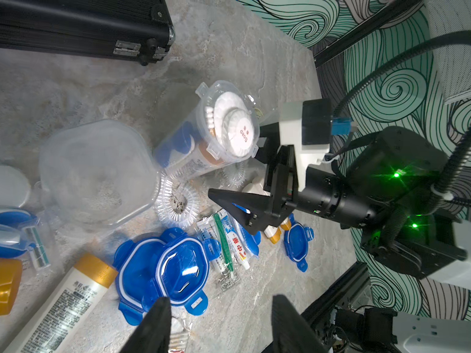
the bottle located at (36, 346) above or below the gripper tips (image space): below
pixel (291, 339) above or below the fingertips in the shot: below
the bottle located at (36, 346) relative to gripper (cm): left by 16.4, down by 11.4 and forward by 4.0
